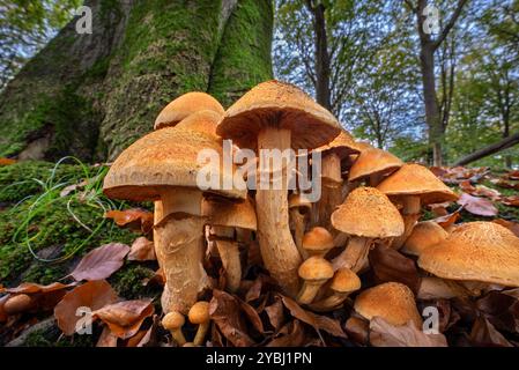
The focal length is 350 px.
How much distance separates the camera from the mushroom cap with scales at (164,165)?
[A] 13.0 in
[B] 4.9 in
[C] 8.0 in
C
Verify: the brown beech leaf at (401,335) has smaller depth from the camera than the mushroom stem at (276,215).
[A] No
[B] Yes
B
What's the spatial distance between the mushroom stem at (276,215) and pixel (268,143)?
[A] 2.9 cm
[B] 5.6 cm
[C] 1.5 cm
B
